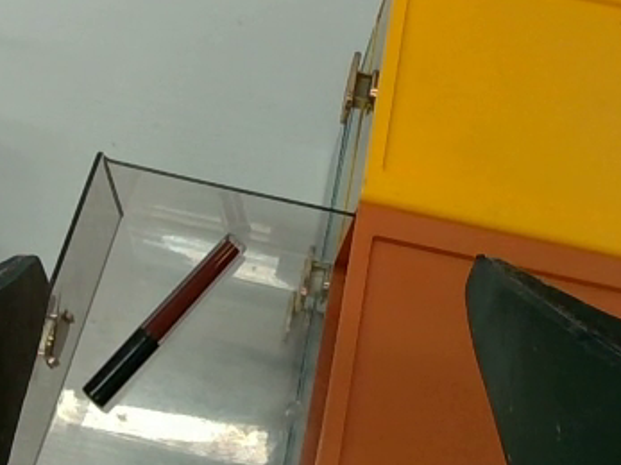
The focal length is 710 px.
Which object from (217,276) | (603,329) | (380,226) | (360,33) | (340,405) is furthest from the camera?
(360,33)

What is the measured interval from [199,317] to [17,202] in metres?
0.169

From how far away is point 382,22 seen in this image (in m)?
0.389

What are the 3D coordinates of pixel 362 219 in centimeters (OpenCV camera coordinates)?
(2.2, -0.6, 30.8)

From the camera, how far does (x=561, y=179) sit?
33.0 cm

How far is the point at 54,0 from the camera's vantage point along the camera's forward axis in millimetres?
609

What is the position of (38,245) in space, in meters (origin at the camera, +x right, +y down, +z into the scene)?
(-0.205, 0.010, 0.519)

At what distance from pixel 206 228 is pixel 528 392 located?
0.867 ft

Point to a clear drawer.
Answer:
(83, 265)

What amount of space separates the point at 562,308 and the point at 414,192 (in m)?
0.206

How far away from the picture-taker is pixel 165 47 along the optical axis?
60.5 cm

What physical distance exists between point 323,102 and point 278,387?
244 mm

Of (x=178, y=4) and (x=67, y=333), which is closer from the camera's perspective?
(x=67, y=333)

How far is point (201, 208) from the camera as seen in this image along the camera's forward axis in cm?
34.5

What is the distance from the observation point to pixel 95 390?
32.4 centimetres

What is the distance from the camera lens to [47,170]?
0.544 meters

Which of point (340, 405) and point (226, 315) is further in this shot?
point (226, 315)

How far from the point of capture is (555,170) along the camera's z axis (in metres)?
0.332
